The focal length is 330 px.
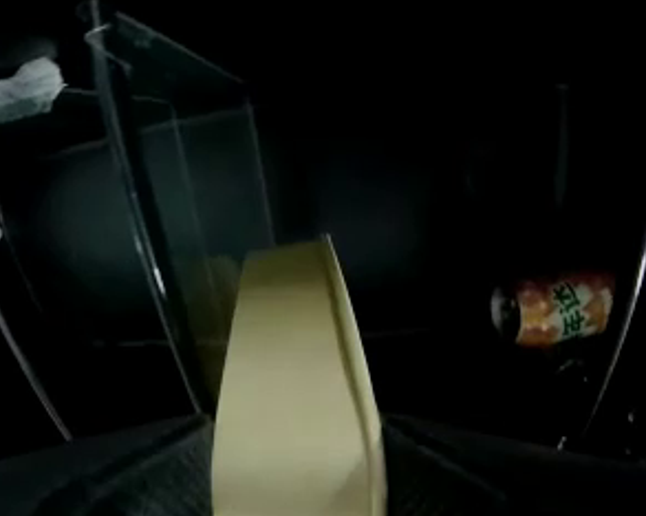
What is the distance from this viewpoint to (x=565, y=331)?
24.9cm

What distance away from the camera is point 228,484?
8.4 centimetres

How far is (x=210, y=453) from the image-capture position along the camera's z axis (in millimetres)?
88

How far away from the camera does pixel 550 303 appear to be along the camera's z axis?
0.824 feet

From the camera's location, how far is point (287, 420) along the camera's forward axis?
9.2cm

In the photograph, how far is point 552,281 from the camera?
265 mm

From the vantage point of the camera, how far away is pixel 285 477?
8.4 cm

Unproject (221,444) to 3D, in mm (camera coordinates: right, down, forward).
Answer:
(-30, 56, 89)

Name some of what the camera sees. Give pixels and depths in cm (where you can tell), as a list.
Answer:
- open mini fridge (426, 25)
- beige container (289, 356)
- can (552, 312): 24.9 cm

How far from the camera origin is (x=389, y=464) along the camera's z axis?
0.284ft
